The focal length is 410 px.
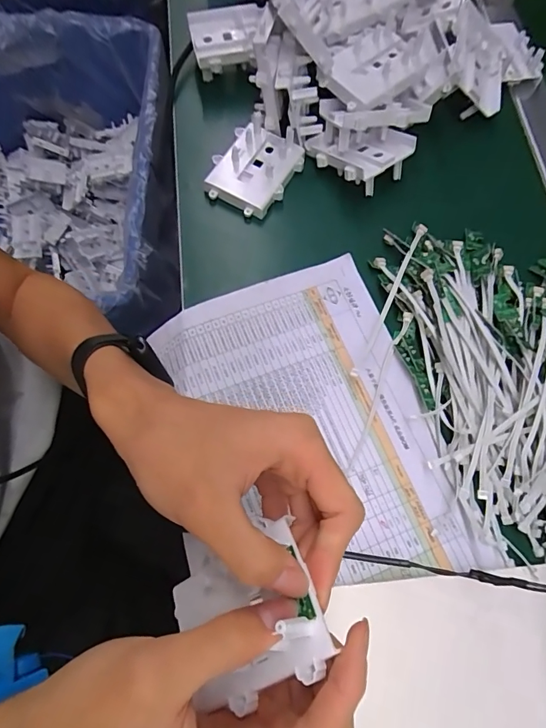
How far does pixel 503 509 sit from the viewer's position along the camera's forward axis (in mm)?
288

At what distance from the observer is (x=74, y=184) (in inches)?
30.72

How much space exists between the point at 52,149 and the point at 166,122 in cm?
30.3

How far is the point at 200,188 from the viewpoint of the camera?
386 mm

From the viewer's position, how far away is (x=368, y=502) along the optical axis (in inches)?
11.52

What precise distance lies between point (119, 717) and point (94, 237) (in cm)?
77.5

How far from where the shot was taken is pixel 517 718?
0.782 feet

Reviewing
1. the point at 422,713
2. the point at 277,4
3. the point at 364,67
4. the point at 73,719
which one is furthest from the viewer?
the point at 364,67

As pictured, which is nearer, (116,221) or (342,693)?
(342,693)

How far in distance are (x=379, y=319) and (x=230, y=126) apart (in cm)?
23.9

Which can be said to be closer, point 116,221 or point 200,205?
point 200,205

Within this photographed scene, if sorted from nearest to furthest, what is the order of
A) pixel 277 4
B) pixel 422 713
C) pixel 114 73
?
pixel 422 713 → pixel 277 4 → pixel 114 73

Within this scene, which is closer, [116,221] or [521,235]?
[521,235]

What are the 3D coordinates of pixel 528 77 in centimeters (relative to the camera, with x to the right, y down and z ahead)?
(25.5, -28.2, 44.0)

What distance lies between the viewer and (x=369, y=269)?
0.36 meters

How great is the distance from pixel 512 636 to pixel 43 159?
97.5cm

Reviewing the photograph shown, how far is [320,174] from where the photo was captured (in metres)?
0.40

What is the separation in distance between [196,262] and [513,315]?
0.26 meters

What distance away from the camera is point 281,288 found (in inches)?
14.00

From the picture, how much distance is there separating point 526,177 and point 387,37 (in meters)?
0.18

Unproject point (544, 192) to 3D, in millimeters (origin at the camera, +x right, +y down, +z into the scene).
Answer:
(251, -155, 396)

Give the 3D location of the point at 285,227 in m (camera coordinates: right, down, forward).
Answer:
(0.012, -0.119, 0.382)

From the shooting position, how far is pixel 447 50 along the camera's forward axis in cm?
38.0
